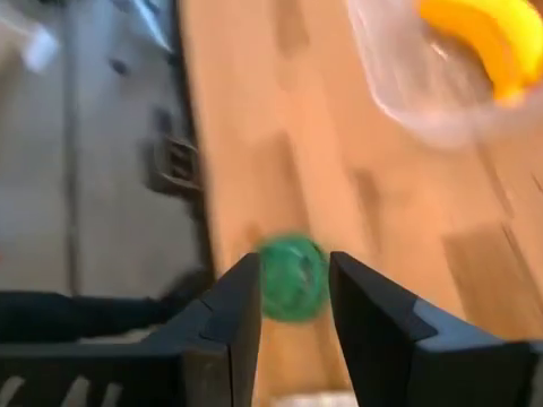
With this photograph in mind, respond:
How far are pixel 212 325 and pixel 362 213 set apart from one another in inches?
8.63

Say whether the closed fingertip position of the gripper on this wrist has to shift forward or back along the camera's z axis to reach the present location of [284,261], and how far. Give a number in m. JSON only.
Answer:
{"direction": "forward", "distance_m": 0.114}

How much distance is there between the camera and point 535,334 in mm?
211

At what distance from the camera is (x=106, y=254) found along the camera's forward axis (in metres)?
1.496

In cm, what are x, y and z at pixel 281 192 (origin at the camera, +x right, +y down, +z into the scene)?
(0.8, -0.9, 30.4)

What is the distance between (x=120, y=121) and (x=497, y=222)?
162.7cm

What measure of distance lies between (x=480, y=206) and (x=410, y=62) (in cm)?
11.3

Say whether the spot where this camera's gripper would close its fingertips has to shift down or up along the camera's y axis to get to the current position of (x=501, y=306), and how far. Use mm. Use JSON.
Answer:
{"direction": "down", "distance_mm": 43}

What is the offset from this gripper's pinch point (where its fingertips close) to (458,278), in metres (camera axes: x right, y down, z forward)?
(0.110, 0.028, 0.124)

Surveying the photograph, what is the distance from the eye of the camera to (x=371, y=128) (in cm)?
27.4

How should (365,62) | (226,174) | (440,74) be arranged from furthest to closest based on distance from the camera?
1. (226,174)
2. (365,62)
3. (440,74)

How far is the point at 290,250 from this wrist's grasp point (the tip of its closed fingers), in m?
0.115

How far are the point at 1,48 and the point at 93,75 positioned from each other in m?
1.217

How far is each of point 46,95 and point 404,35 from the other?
7.284 feet

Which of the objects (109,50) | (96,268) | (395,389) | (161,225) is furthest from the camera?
(109,50)

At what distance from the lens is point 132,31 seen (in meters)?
1.668

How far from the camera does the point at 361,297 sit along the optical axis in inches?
3.13

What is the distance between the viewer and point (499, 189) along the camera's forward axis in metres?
0.229

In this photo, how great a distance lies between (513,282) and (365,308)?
0.189 m

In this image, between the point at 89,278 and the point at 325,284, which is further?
the point at 89,278

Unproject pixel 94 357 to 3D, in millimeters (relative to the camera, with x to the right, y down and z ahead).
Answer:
(-17, 15, 35)

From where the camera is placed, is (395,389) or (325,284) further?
(325,284)

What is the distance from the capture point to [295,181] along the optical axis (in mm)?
299

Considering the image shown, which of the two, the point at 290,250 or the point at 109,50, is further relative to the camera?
the point at 109,50

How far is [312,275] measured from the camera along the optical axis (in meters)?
0.223

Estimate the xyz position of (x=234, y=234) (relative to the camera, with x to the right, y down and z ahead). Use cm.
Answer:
(-3.2, 2.7, 32.1)

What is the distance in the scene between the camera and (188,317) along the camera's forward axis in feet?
0.219
